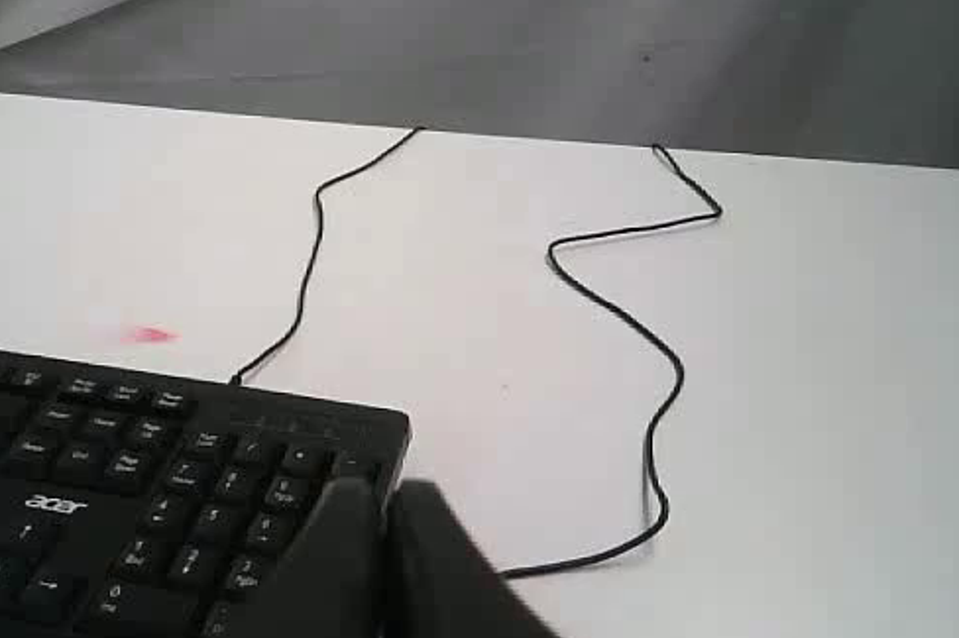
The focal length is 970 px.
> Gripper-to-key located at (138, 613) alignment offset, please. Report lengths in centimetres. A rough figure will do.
Adjust 7 cm left and 11 cm down.
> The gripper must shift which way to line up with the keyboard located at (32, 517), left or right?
Pretty sure it's left.
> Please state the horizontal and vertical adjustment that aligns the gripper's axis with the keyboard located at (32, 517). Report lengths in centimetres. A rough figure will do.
Move the gripper 11 cm left and 10 cm down.
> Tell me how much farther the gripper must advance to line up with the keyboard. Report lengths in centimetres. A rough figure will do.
18 cm in the pointing direction.
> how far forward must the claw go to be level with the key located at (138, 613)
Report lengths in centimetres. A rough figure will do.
Still 15 cm.
